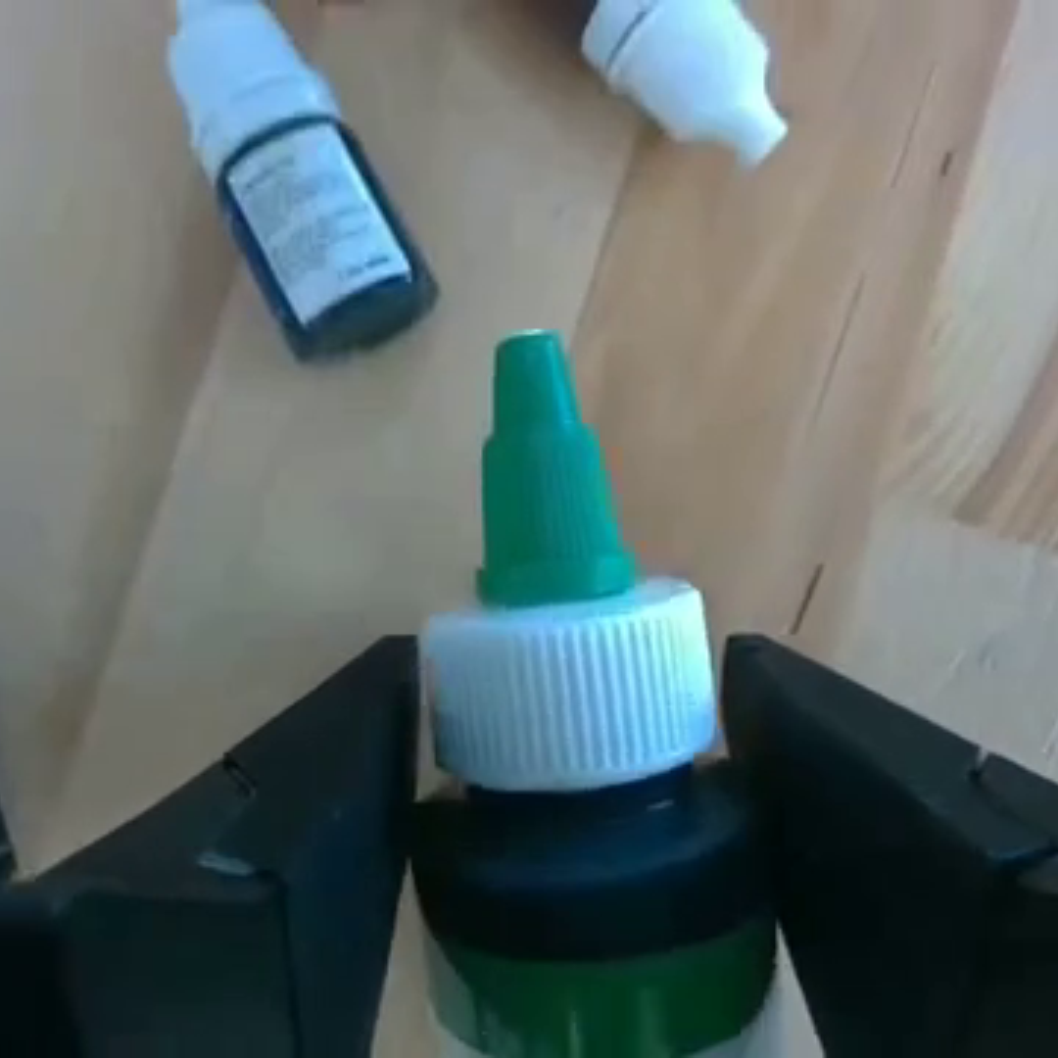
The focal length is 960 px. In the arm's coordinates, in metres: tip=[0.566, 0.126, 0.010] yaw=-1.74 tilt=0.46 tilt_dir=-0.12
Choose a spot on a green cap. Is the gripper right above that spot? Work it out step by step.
Green cap: pixel (559, 559)
Spot straight below the gripper: (594, 690)
Gap right in the image: about -0.004 m
Gap up in the image: about 0.013 m
Image right, in the arm's axes = (cos(yaw), sin(yaw)) = (cos(-1.74), sin(-1.74)) = (-0.168, -0.986)
Image up, in the arm's axes = (-sin(yaw), cos(yaw)) = (0.986, -0.168)
Move = gap right * image right + gap up * image up = -0.004 * (-0.168, -0.986) + 0.013 * (0.986, -0.168) = (0.013, 0.002) m
Goal = tip + move = (0.566, 0.126) + (0.013, 0.002) = (0.579, 0.128) m
Length of the move = sqrt(0.013^2 + 0.002^2) = 0.013 m
Lined up (within 0.02 m)? 0.013 < 0.02, so yes
